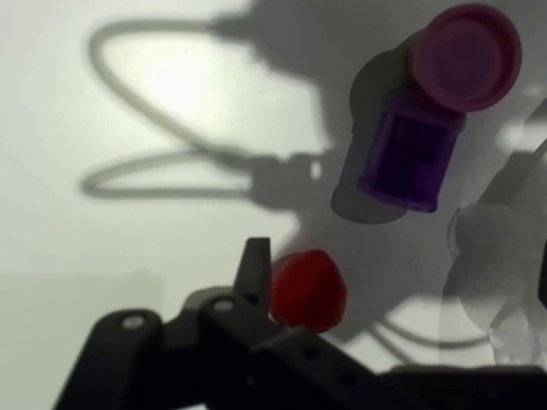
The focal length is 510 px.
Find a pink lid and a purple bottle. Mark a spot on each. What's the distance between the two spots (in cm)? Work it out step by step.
Pink lid: pixel (468, 49), depth ≈ 23.9 cm
Purple bottle: pixel (419, 128), depth ≈ 26.1 cm
Difference across the image ≈ 4.0 cm
Depth difference = 26.1 - 23.9 = 2.2 cm
Distance = sqrt(difference across the image^2 + depth difference^2) = sqrt(4.0^2 + 2.2^2) = 4.6 cm
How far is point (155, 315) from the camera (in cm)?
11.1
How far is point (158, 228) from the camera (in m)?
0.30
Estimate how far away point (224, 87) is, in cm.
28.4
